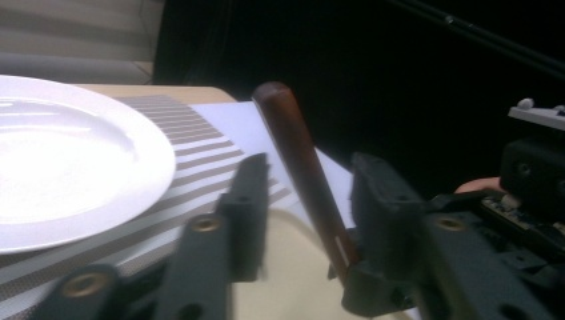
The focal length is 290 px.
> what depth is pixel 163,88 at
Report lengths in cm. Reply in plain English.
The camera is separated from pixel 163,88 by 52 centimetres.
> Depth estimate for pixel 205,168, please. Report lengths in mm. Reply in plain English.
In camera coordinates, pixel 205,168 has a depth of 347 millimetres.
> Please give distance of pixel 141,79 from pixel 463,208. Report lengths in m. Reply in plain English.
A straight line from pixel 141,79 to pixel 463,208 would be 1.66 metres long.
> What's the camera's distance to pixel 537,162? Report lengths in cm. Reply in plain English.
Pixel 537,162 appears at a camera distance of 14 centimetres.
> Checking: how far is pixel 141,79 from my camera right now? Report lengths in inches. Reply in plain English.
Seen from the camera, pixel 141,79 lies at a depth of 60 inches.
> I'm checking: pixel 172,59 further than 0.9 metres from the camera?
Yes.
